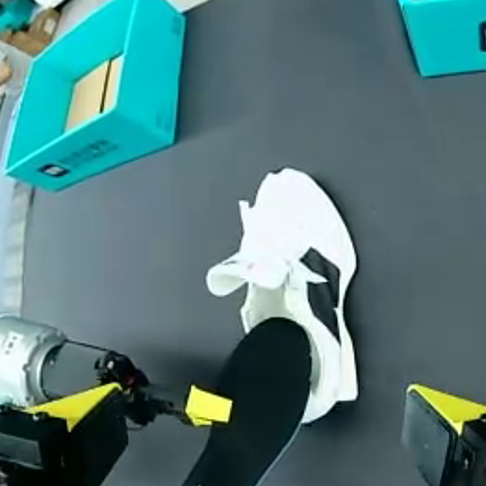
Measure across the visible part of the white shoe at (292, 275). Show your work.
Real span ≈ 22.3 cm
Opposite edges: (239, 202), (355, 363)
Span in pixels = √((355 - 239)² + (363 - 202)²) = 198 px
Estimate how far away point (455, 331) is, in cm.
38.6
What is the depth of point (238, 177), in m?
0.55
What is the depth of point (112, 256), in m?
0.65
